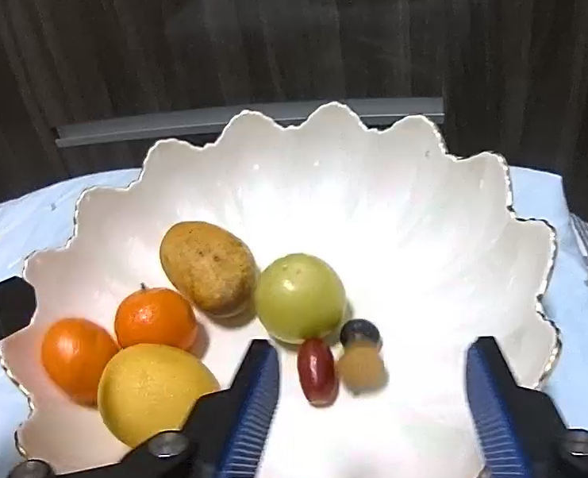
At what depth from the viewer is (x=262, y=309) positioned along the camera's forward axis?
252mm

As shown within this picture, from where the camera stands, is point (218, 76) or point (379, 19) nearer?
point (379, 19)

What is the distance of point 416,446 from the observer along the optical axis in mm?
198

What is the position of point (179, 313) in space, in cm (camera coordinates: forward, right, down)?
(25.4, -6.1, 3.9)

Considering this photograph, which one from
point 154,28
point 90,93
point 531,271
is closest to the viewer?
point 531,271

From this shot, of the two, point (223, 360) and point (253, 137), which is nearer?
point (223, 360)

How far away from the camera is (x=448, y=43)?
1.621ft

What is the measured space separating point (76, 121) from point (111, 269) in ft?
1.549

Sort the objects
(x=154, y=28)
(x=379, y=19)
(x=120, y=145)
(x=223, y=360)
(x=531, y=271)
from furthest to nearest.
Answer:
(x=120, y=145)
(x=154, y=28)
(x=379, y=19)
(x=223, y=360)
(x=531, y=271)

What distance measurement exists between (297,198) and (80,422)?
0.197 m

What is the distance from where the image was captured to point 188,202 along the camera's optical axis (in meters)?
0.330

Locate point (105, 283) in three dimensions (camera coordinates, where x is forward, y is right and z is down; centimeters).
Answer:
(29.3, -12.0, 2.8)

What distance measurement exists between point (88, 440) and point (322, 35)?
468mm

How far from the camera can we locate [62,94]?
0.642 metres

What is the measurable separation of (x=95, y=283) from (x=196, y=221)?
8.2cm

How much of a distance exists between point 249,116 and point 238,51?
26.5 centimetres

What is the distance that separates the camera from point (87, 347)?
22.6 centimetres

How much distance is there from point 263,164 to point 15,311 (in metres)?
0.210

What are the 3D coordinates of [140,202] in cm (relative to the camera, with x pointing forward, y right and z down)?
(31.9, -10.4, -2.3)

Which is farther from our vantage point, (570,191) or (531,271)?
(570,191)

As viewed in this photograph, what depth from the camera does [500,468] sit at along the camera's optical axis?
3.24 inches

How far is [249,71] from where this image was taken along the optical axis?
57.2 centimetres

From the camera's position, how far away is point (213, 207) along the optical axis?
1.095ft
